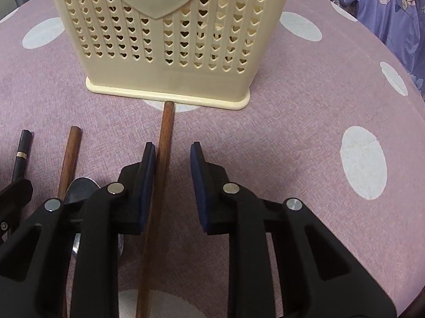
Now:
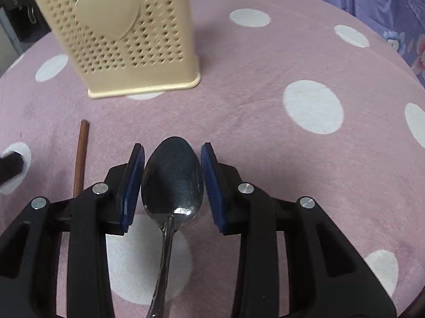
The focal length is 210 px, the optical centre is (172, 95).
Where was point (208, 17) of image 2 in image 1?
hidden
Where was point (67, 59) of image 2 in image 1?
[65, 24]
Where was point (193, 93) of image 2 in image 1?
[239, 118]
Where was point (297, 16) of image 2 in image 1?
[346, 39]
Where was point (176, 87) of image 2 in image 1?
[217, 104]
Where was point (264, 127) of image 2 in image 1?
[319, 184]
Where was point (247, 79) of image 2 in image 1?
[304, 111]
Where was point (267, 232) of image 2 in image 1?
on the gripper
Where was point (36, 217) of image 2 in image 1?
on the gripper
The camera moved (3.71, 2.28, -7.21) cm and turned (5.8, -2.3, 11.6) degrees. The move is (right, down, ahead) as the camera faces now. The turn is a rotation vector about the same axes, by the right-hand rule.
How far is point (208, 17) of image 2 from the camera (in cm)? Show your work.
Match in image 1: hidden, so can't triangulate
Depth ≈ 33.3 cm
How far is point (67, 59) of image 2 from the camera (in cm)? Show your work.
Match in image 1: (65, 24)
Lens distortion: too large to triangulate
Depth ≈ 32.3 cm
